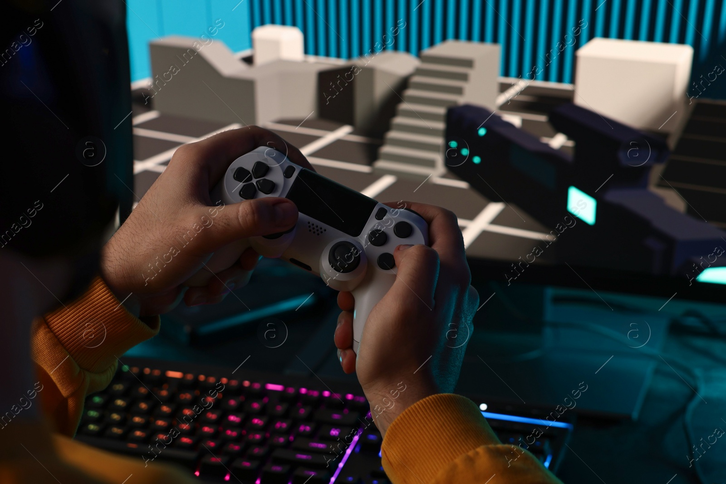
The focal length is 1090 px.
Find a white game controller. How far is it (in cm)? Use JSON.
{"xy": [319, 229], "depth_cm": 77.3}
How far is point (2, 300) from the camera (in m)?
0.549
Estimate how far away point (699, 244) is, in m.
0.904
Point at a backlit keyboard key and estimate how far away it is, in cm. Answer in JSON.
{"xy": [301, 458], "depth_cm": 80.5}
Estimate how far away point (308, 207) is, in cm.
77.4
